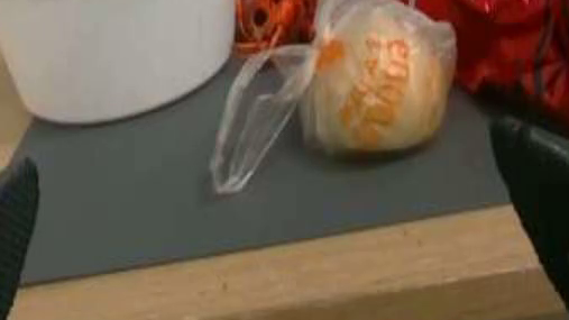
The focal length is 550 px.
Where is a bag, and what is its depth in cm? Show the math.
Pixel: (370, 82)
Edges: (226, 102), (455, 43)
Span in the image = √((455 − 226)² + (102 − 43)²) = 236 px
Real span ≈ 12.6 cm
Distance from the camera = focal length × real span / span in the image = 550 × 12.6 / 236 = 29.4 cm
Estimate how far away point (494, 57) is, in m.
0.323
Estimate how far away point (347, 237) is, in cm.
25.6
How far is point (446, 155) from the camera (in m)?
0.293
